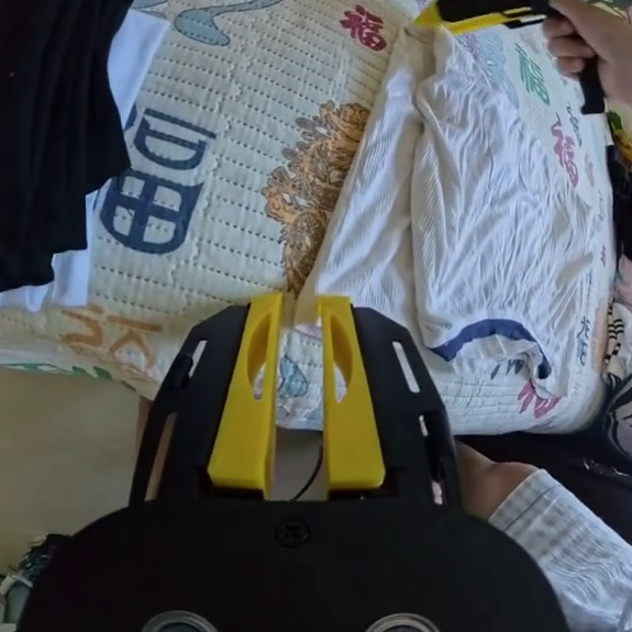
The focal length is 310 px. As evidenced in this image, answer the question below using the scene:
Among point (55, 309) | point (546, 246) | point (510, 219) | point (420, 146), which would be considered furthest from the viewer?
point (546, 246)

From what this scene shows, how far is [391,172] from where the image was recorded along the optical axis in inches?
7.74

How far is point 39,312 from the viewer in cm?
10.9

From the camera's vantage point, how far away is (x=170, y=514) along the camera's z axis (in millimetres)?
49

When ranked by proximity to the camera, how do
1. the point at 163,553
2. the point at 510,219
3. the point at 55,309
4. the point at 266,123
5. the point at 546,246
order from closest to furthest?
1. the point at 163,553
2. the point at 55,309
3. the point at 266,123
4. the point at 510,219
5. the point at 546,246

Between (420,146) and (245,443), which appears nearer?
(245,443)

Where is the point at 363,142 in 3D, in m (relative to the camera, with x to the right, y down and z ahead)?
(0.033, -0.115, 0.184)

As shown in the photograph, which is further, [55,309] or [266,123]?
[266,123]

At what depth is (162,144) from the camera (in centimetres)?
13.3

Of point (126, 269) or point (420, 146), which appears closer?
point (126, 269)

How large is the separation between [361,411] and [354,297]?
11.7 centimetres

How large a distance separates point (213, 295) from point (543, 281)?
0.375 m

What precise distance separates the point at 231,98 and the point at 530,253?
0.337 metres

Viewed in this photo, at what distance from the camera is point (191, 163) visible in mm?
141

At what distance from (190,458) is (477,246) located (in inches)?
10.82

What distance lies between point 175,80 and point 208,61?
0.083ft

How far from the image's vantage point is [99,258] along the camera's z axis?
121 millimetres

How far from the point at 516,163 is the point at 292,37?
0.263 metres

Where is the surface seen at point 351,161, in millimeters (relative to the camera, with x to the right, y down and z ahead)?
(24, -103, 189)

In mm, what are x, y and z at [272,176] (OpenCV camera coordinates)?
(-25, -80, 164)

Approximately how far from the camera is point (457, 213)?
8.49 inches

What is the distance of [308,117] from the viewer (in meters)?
0.172

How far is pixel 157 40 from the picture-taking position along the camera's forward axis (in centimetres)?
11.3
